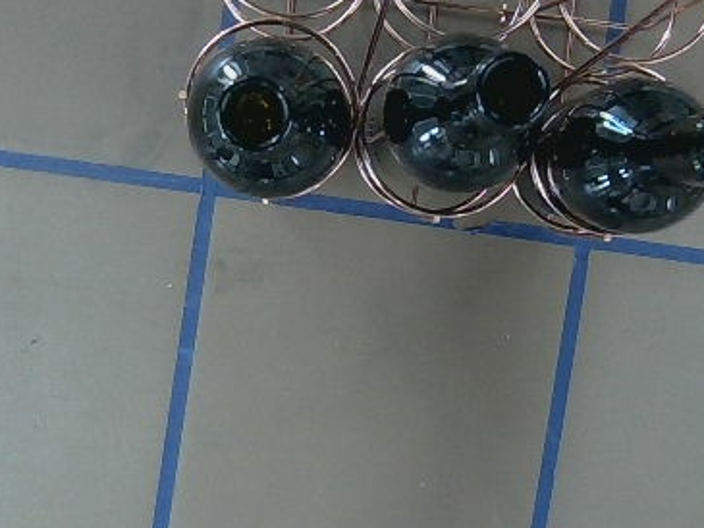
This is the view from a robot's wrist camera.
> I want to know how far point 340,0 is from the camera.
1) 299 millimeters 2) 540 millimeters
2
> Estimate depth: point 355,266.
1) 556 millimeters 2) 883 millimeters
1
> In this picture, how far from the camera is point 274,243?
1) 553 millimeters 2) 332 millimeters 3) 200 millimeters
1
